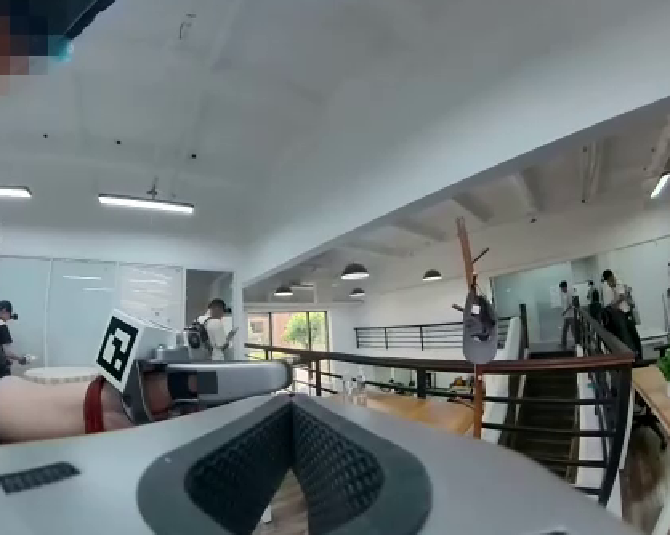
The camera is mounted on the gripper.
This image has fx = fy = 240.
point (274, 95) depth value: 208.2 cm
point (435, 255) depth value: 610.7 cm
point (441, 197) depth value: 154.9 cm
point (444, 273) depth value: 591.3 cm
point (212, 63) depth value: 158.0 cm
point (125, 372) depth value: 14.7 cm
